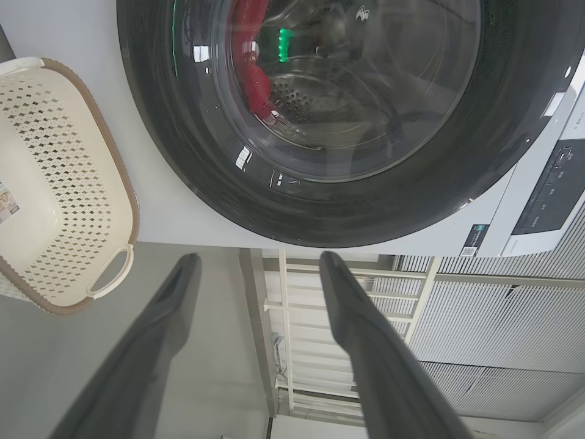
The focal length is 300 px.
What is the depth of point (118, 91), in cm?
41.9
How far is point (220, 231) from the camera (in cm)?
55.4
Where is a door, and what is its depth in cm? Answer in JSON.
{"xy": [173, 152], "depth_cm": 41.2}
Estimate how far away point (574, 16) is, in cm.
24.9
